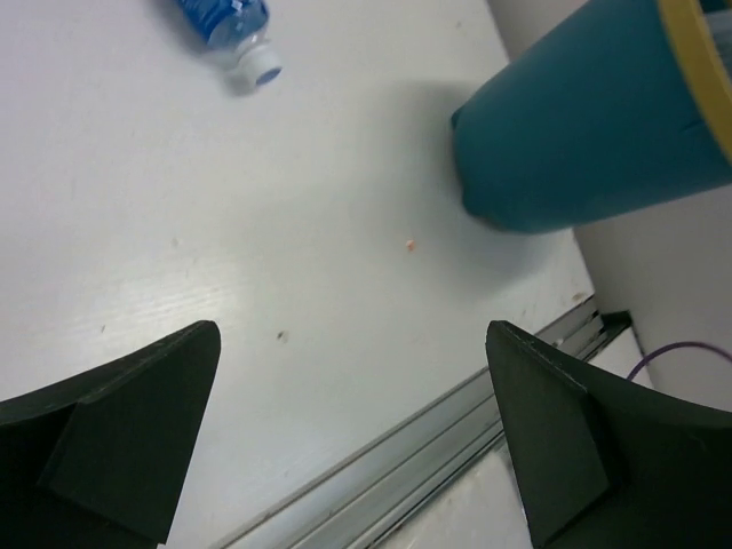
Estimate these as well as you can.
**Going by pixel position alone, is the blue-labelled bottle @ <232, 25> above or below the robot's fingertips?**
above

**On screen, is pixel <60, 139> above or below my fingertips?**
above

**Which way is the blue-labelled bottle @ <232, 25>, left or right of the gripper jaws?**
left

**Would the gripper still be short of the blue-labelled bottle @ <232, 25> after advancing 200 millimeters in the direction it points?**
yes

